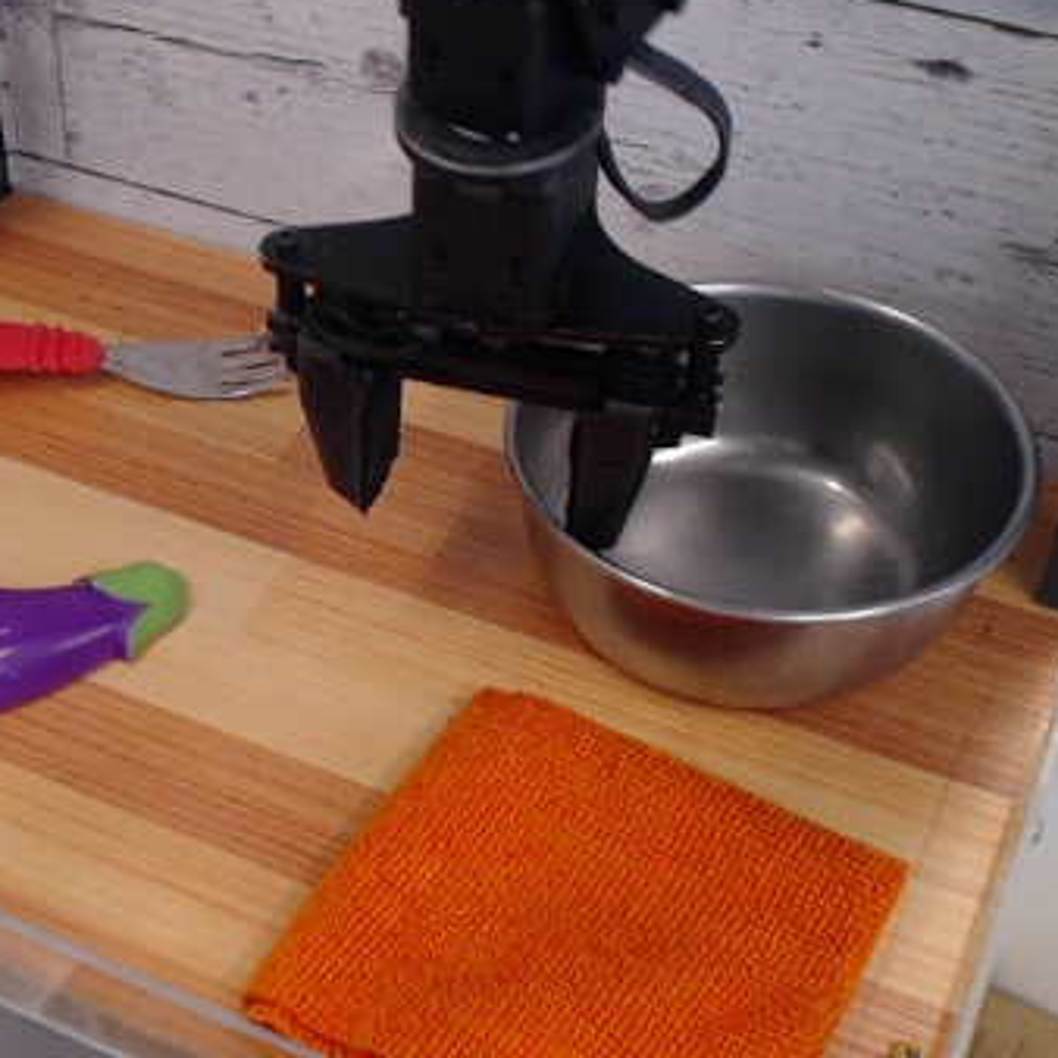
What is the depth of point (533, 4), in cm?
33.3
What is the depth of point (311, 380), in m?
0.423
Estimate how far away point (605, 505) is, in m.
0.419
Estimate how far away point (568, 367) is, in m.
0.409
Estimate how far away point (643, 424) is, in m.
0.396
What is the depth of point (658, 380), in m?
0.398
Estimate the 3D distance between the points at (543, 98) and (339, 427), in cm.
10.3
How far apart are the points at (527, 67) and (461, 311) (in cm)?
6.5
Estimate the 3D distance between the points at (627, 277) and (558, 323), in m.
0.021
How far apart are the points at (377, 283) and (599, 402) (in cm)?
5.3
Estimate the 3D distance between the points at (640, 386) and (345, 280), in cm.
6.6
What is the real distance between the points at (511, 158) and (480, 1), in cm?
3.1
